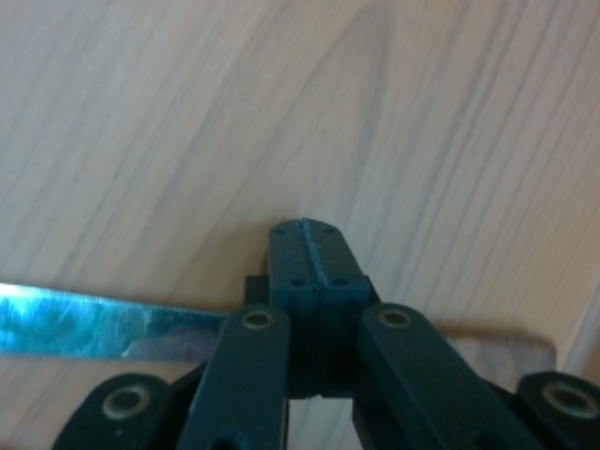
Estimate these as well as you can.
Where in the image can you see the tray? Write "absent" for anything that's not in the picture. absent
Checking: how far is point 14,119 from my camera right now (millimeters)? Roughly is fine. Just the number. 102
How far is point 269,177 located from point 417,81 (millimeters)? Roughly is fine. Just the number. 56
